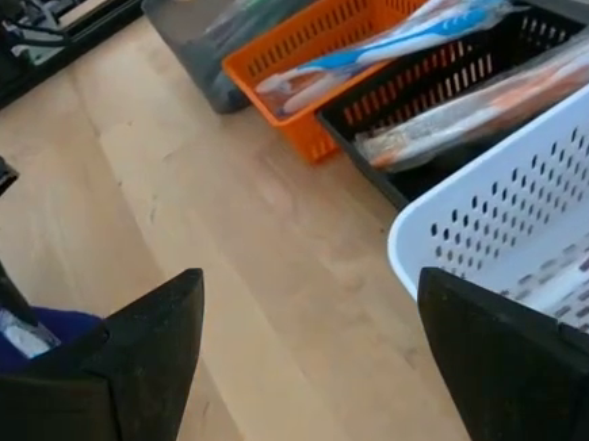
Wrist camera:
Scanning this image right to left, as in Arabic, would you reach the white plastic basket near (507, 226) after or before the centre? Before.
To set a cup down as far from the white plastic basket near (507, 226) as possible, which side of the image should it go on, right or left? Left.
